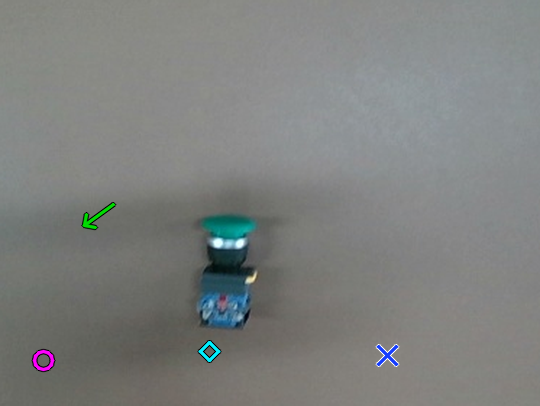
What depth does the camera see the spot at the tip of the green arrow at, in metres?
0.430 m.

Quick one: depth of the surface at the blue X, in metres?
0.423 m.

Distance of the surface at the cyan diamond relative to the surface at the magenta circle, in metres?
0.130 m.

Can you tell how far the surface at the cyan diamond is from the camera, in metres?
0.432 m.

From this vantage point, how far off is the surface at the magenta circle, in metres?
0.441 m.

